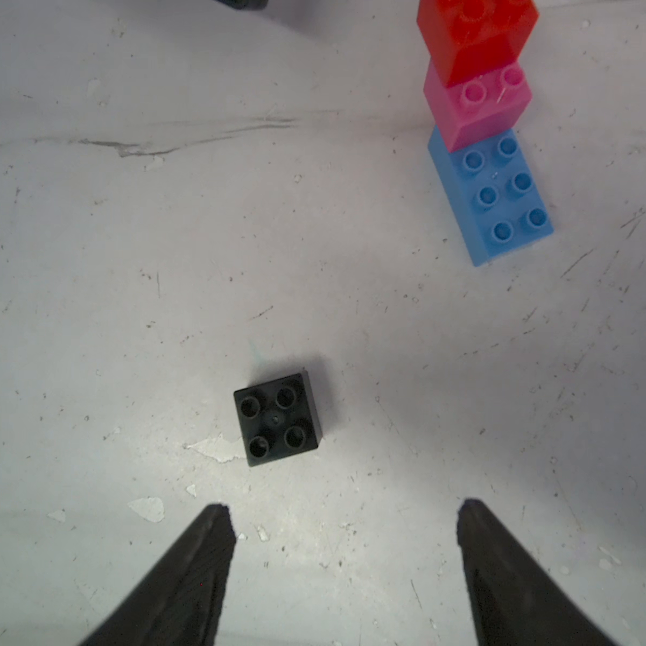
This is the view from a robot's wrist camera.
> Is pulling the blue brick at (492, 196) to the right in the photo a way to move it away from the black brick at (278, 420)?
Yes.
> Interpolating halfway from the black brick at (278, 420) toward the pink brick at (475, 107), is the new point to the left or right of where you started?
Right.
